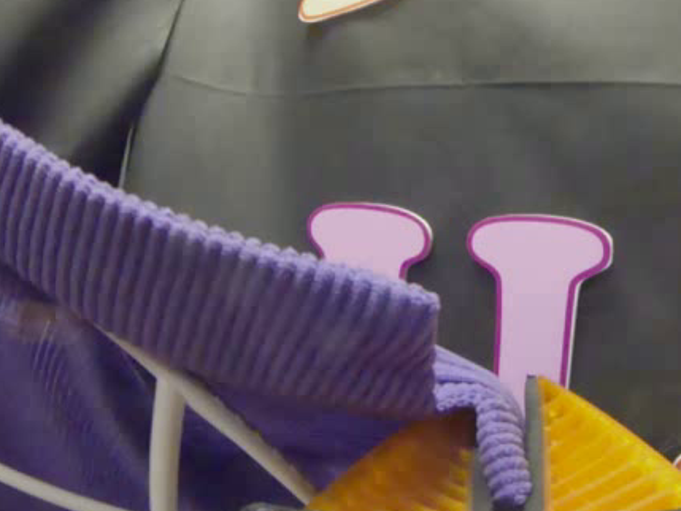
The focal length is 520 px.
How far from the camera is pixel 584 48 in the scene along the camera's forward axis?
0.367 meters

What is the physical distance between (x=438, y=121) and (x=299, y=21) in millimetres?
273

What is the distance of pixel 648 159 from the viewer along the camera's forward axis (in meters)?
0.334

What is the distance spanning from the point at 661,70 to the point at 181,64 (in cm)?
60.1

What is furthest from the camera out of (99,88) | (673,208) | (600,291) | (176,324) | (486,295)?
(99,88)

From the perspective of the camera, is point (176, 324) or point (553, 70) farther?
point (553, 70)

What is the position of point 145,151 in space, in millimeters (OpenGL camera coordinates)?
(-282, 146, -662)

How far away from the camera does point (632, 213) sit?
0.344m

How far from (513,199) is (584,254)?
83 millimetres

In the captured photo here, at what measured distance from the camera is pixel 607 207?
0.357 metres

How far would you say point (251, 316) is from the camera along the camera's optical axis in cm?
11.5

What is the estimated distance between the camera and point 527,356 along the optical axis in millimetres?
401

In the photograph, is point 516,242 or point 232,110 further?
point 232,110

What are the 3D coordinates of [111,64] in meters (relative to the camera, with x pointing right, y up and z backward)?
(-0.333, 0.263, -0.597)

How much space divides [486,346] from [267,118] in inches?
15.00

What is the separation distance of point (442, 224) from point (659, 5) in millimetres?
307

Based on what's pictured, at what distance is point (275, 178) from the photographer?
566 mm

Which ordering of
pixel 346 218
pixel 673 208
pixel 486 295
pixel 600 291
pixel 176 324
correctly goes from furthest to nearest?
pixel 346 218, pixel 486 295, pixel 600 291, pixel 673 208, pixel 176 324

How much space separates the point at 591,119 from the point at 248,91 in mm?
416

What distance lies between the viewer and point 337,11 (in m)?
0.543

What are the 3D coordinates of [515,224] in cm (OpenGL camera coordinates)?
(14.5, 2.8, -40.4)

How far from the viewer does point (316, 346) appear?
0.383 ft

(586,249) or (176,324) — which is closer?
(176,324)
